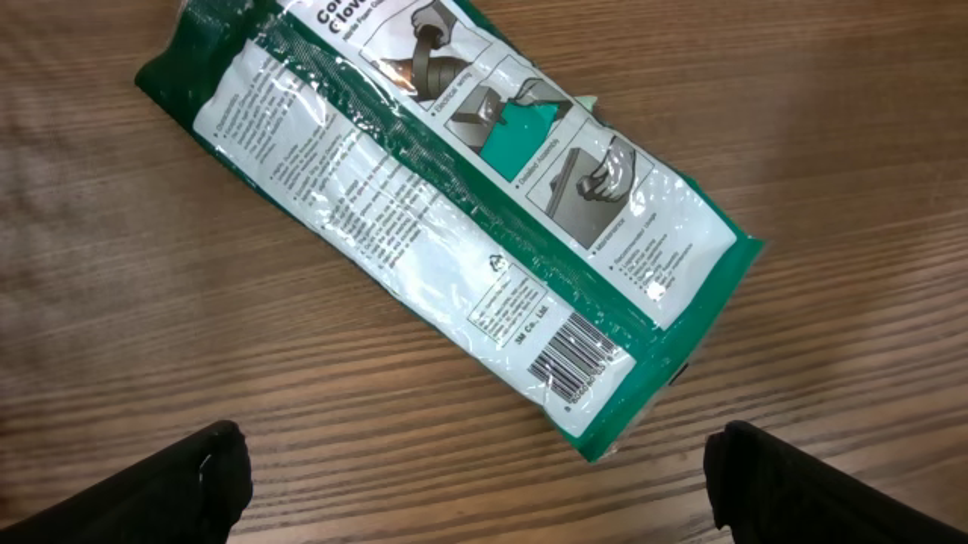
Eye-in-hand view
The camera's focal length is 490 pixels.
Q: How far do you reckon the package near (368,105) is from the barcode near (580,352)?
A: roughly 14.7 centimeters
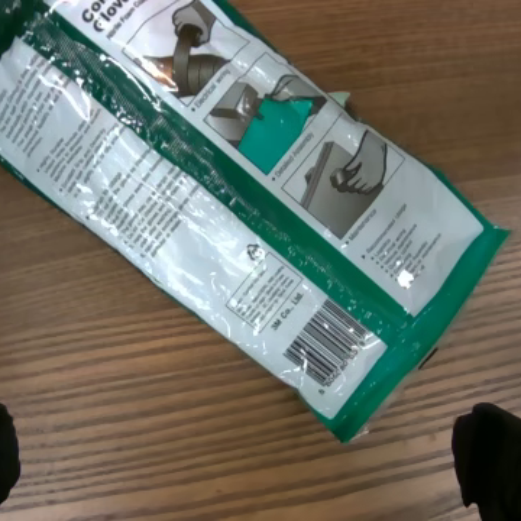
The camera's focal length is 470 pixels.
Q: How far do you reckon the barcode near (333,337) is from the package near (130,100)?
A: roughly 14.7 centimeters
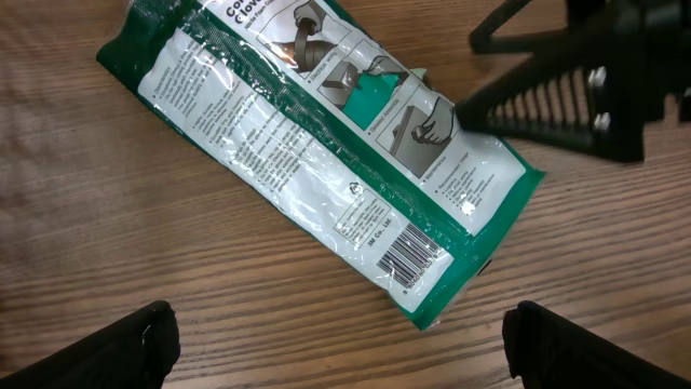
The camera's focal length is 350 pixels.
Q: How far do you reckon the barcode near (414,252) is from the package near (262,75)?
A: roughly 14.7 centimeters
